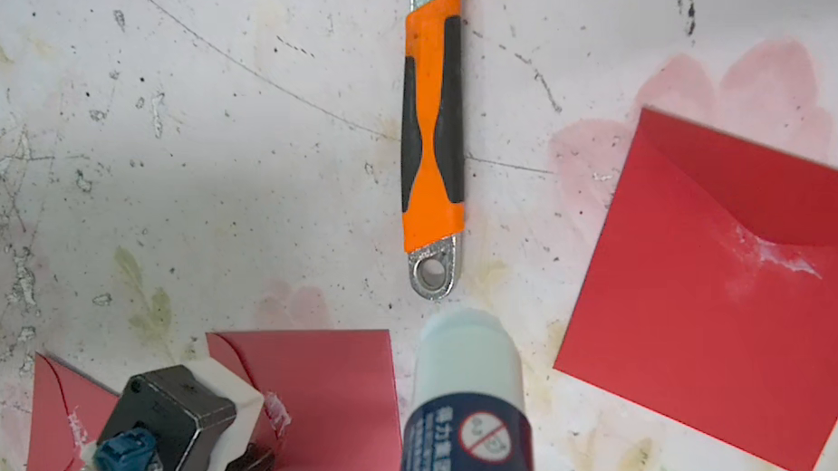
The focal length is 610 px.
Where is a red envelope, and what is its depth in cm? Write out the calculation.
Pixel: (756, 253)
Opposite edges: (696, 429), (795, 156)
Size in the image = √((795 − 696)² + (429 − 156)²) = 290 px
Physical size ≈ 10.9 cm
Distance = focal length × physical size / size in the image = 610 × 10.9 / 290 = 22.9 cm
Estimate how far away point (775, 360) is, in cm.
24.2
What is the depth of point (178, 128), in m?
0.314
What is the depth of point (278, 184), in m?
0.302
